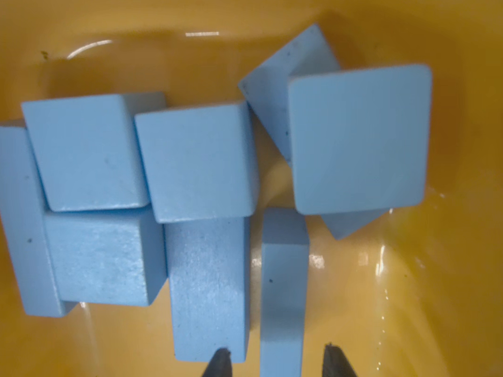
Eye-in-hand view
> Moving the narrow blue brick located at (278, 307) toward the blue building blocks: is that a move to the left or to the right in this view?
left
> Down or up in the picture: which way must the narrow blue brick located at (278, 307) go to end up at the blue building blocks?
up
